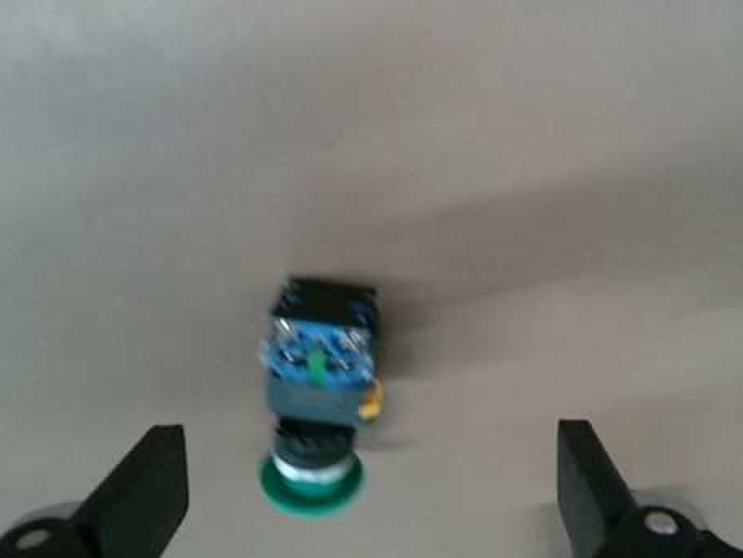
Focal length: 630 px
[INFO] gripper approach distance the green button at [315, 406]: 4 cm.
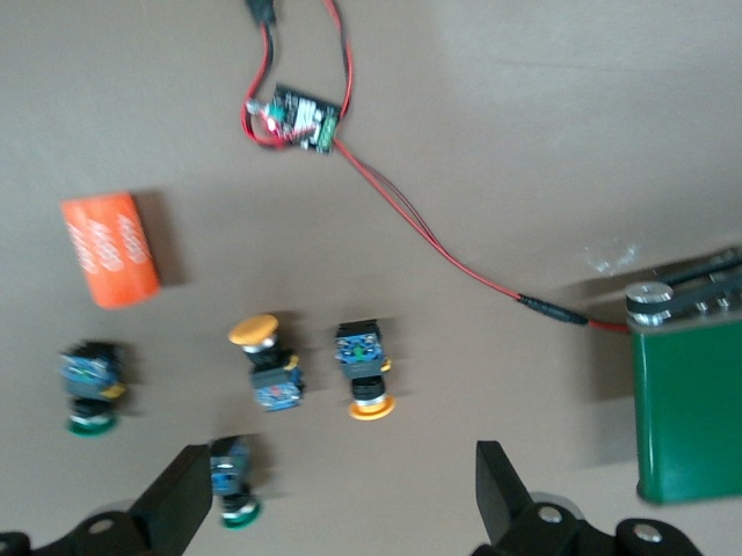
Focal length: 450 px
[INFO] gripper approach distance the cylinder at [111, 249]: 17 cm.
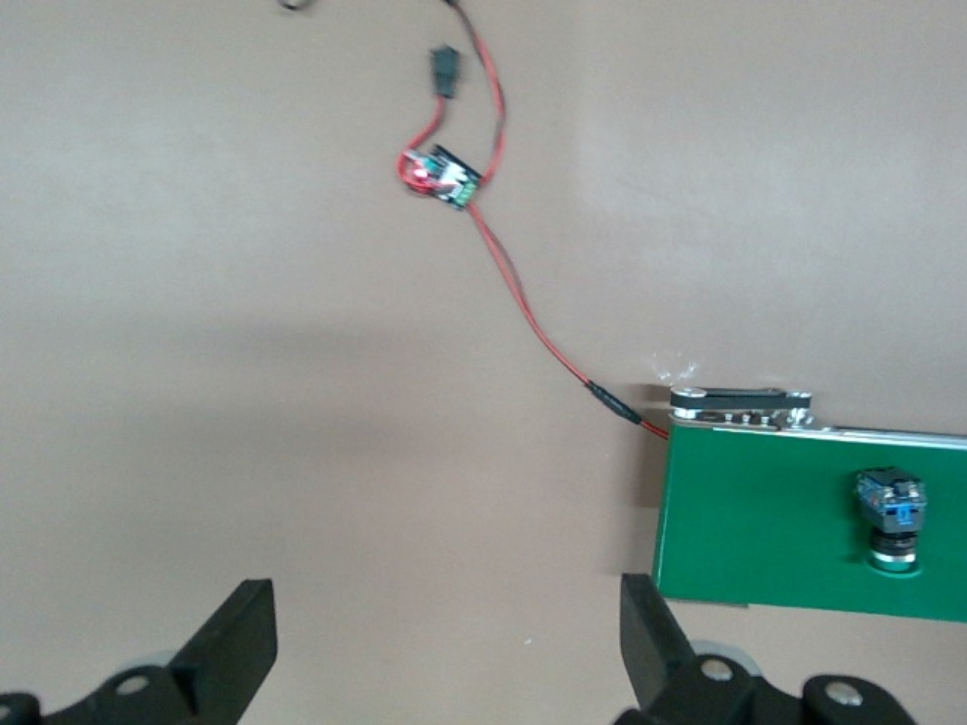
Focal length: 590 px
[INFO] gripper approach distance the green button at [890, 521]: 27 cm.
